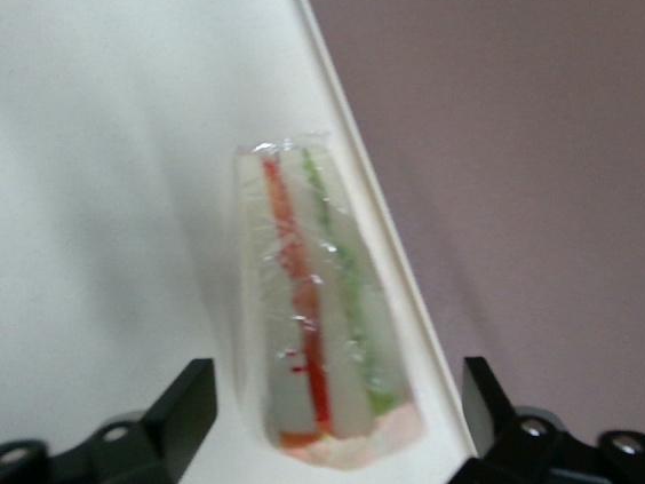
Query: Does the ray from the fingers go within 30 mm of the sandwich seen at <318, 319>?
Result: yes
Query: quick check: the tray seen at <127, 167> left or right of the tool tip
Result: left
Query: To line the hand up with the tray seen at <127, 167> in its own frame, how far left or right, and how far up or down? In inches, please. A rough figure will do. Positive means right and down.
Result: -5, -3
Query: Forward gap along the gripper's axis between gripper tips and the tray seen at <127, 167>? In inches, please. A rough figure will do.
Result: 3
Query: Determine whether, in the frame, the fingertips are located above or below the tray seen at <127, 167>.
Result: below
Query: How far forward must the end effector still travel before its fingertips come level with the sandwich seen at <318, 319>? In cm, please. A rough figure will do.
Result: 3
